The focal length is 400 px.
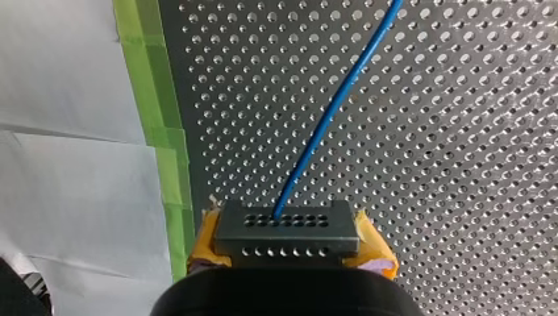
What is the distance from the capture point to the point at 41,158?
1.730 ft

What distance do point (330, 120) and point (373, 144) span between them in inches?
2.06

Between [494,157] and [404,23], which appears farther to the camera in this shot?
[494,157]

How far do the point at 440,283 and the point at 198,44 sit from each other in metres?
0.41

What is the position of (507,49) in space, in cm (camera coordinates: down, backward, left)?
(-10.8, -35.8, -20.4)

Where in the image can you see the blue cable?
[333,109]

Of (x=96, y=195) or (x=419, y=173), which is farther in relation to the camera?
(x=96, y=195)

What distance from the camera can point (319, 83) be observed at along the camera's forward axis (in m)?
0.40

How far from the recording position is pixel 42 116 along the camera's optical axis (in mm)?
495

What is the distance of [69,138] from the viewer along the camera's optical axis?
19.63 inches

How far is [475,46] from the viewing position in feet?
1.19

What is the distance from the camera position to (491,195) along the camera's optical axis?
1.415 ft

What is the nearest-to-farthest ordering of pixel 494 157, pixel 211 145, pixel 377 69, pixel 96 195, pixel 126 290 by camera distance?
pixel 377 69 < pixel 494 157 < pixel 211 145 < pixel 96 195 < pixel 126 290

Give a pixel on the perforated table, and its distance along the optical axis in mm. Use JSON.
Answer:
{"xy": [461, 163], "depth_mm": 420}

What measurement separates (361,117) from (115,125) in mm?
288

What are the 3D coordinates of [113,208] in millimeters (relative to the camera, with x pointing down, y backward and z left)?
(55, -552, 232)

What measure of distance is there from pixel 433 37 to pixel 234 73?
196mm

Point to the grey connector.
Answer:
(287, 223)

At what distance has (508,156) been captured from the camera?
0.41 meters

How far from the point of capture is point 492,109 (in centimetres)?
39.0
